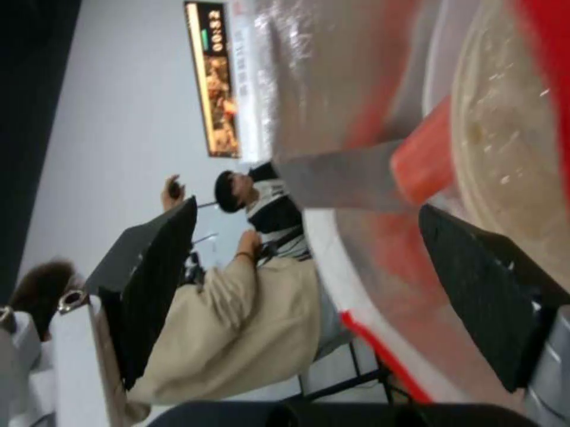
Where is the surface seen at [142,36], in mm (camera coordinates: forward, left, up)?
(3924, 1950, 1812)

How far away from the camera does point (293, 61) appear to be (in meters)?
0.316

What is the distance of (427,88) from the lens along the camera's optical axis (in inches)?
14.69

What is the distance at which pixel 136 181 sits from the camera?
10.222ft

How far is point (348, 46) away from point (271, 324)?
28.08 inches

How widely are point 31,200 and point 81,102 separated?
3.456 feet

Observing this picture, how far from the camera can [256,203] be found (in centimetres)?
219.4

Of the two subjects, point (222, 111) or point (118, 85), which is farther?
point (118, 85)

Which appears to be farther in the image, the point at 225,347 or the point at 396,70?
the point at 225,347

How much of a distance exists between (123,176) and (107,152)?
1.141 feet

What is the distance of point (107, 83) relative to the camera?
361.7 cm

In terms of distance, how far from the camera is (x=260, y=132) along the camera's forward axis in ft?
1.102

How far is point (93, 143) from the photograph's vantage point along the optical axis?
128.77 inches

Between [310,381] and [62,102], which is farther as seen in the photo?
[62,102]

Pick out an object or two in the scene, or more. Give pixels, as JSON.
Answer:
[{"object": "red drink cup", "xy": [424, 159]}, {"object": "round beige lidded bowl", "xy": [510, 137]}]

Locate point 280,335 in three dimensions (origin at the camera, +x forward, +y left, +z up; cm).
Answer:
(90.9, 1.5, -28.9)

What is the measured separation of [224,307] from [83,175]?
302.8cm

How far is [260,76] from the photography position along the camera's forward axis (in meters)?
0.318
